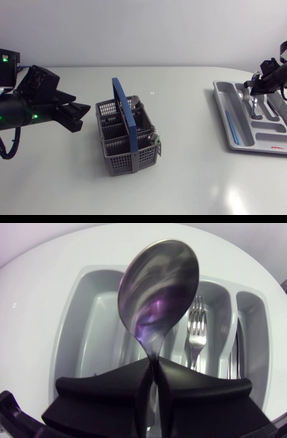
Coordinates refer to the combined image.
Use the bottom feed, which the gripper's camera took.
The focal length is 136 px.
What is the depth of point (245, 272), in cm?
24.6
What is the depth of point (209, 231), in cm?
33.7
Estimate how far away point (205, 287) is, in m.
0.164
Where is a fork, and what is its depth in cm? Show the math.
Location: (196, 336)
Opposite edges: (197, 296), (197, 359)
Size in pixels = 359 - 296 = 63 px
Physical size ~ 8.5 cm
Depth = focal length * physical size / size in pixels = 136 * 8.5 / 63 = 18.3 cm
